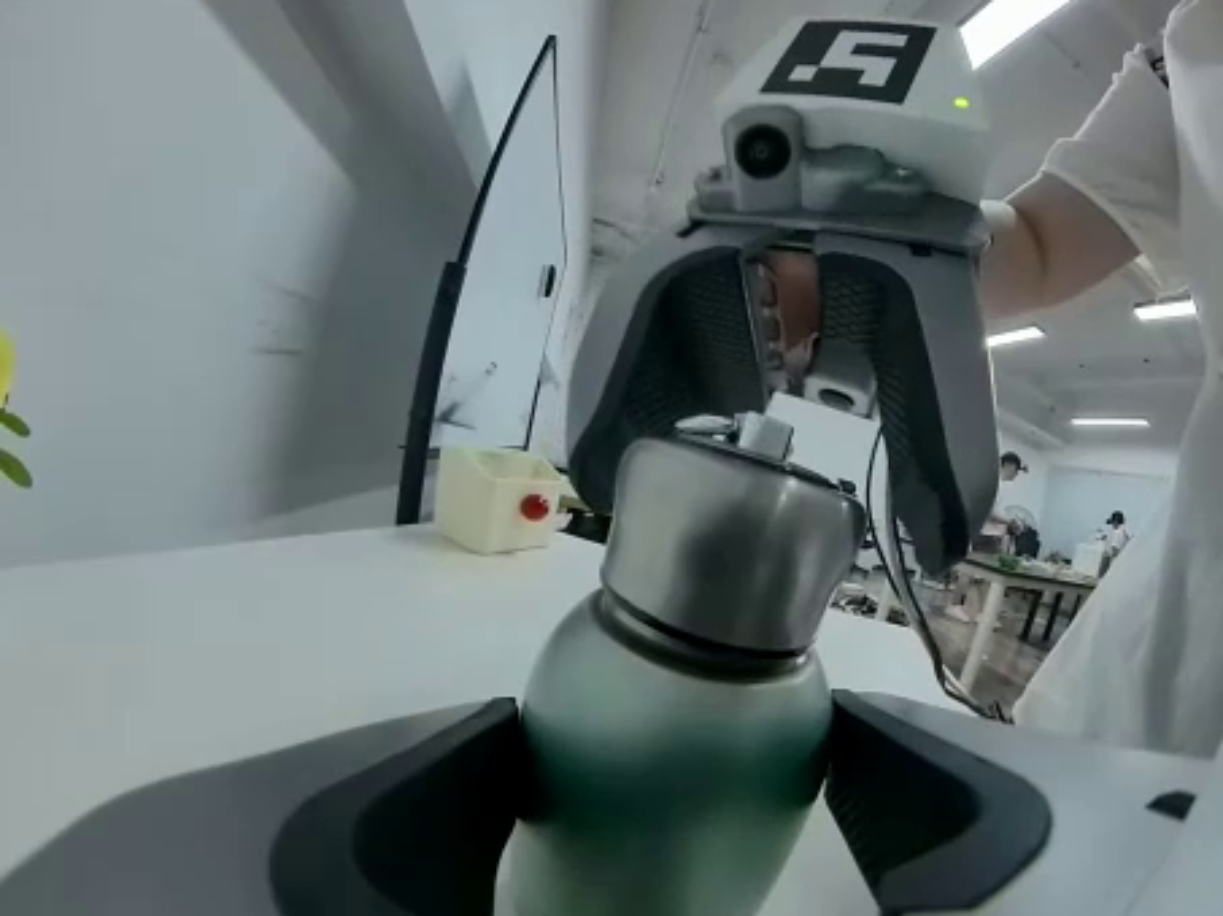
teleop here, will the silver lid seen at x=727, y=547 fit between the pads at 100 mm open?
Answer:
Yes.
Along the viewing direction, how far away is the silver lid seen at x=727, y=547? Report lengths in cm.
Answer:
The silver lid seen at x=727, y=547 sits about 7.7 cm away.
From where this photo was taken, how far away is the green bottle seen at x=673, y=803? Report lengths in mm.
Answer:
It's about 71 mm away.
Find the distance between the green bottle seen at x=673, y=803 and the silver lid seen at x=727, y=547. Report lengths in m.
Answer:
0.054 m or so.
